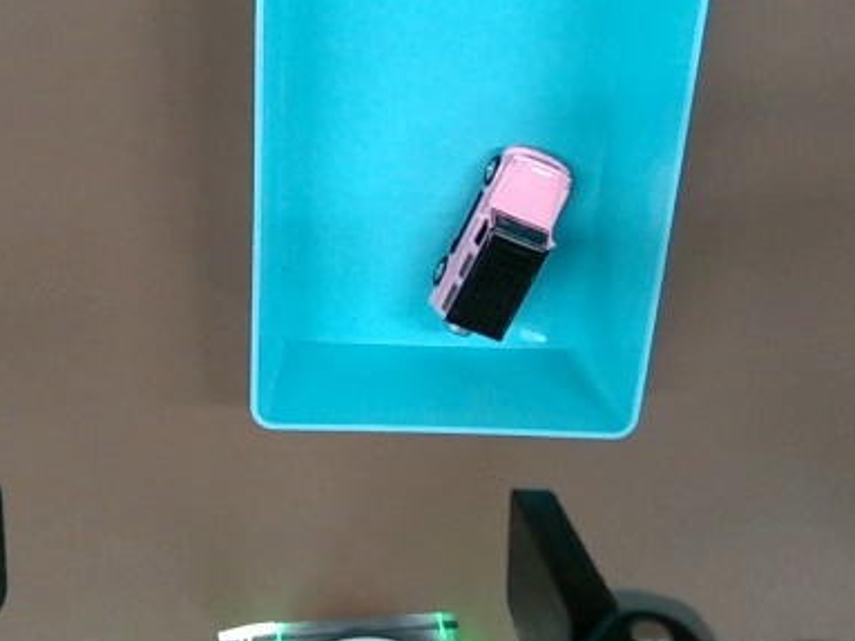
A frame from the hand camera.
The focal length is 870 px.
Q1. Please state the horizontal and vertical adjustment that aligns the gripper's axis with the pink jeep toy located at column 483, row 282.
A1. The gripper should go 11.8 cm right and 4.1 cm down.

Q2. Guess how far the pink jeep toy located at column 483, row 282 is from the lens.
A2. I'd say 55.6 cm.

